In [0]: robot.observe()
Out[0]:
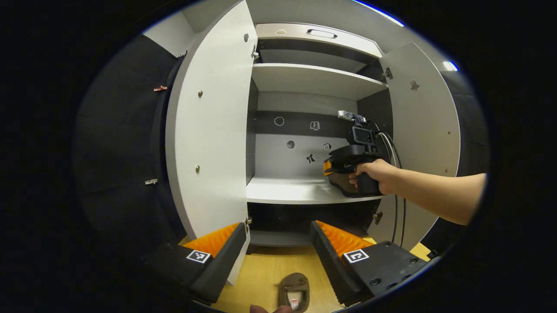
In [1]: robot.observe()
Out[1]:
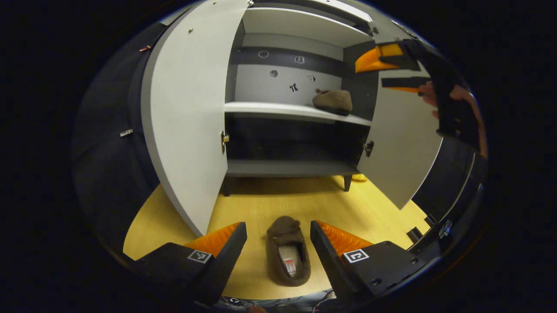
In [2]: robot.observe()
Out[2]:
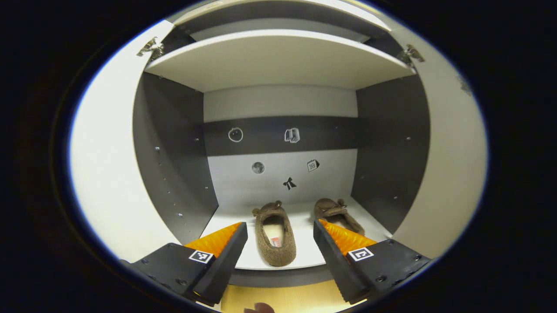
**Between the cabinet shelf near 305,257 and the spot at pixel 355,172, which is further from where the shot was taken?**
The spot at pixel 355,172

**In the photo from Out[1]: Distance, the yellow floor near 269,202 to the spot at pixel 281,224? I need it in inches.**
5.5 inches

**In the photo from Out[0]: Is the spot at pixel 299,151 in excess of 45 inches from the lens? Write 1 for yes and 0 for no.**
0

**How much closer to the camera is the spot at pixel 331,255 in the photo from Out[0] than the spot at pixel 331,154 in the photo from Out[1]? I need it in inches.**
19.1 inches

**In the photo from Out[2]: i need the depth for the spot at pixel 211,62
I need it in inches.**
7.2 inches

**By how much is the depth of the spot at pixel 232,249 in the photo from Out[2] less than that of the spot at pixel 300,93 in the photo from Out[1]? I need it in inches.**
19.1 inches

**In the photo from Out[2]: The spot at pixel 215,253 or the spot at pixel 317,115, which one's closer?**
The spot at pixel 215,253

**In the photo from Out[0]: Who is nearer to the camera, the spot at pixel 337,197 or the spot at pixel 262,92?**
The spot at pixel 337,197

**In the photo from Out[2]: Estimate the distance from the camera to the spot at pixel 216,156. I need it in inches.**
15.9 inches

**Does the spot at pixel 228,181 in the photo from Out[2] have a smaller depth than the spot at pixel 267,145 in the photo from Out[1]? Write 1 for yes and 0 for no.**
1

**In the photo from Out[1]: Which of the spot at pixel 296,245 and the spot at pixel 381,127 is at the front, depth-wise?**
The spot at pixel 296,245

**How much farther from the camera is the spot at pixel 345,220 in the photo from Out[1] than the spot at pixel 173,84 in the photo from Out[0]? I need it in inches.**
11.2 inches

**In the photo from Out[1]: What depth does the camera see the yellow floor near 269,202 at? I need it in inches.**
17.7 inches

